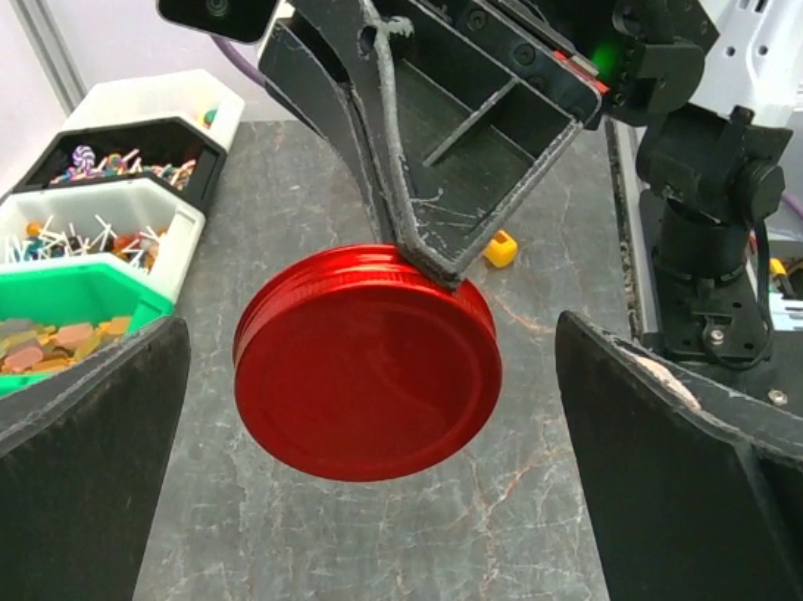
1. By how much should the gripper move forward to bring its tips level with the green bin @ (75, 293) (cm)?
Approx. 21.9cm
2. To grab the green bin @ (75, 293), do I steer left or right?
Left
